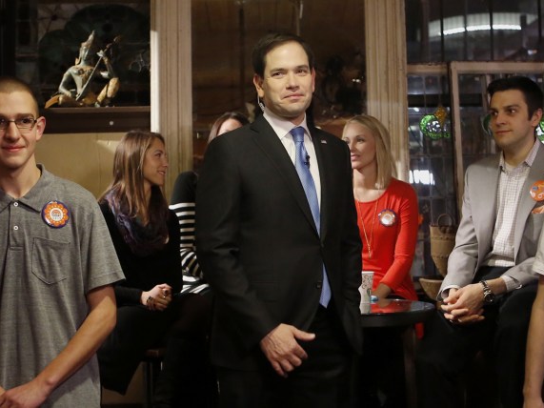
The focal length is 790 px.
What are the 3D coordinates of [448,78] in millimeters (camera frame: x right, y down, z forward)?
(1218, -866, 5466)

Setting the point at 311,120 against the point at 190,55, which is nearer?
the point at 311,120

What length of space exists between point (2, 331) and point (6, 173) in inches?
17.2

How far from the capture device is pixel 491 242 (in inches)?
131

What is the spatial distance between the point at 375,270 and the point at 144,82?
7.51ft

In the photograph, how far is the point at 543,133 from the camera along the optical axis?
17.6 feet

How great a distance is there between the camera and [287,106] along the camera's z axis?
2453 mm

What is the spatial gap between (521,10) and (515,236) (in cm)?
301

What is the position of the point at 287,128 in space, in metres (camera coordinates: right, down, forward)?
(0.05, -0.24, 2.50)

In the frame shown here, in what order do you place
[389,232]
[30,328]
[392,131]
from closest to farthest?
1. [30,328]
2. [389,232]
3. [392,131]

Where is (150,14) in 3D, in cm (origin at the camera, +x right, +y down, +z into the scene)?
(-82, -128, 530)

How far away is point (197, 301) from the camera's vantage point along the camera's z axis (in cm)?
389

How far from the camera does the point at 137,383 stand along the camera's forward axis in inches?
191

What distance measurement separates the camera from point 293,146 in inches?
98.3

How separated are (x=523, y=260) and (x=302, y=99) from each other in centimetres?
129

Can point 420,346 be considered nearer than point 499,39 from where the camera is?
Yes

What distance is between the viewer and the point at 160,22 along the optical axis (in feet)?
16.8

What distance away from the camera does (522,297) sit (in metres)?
3.09

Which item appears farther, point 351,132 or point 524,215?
point 351,132

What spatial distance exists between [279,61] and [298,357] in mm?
913

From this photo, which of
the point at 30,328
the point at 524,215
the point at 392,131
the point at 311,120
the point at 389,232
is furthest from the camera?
the point at 392,131

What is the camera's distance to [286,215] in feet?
7.78

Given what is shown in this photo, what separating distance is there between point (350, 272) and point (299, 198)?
33 centimetres
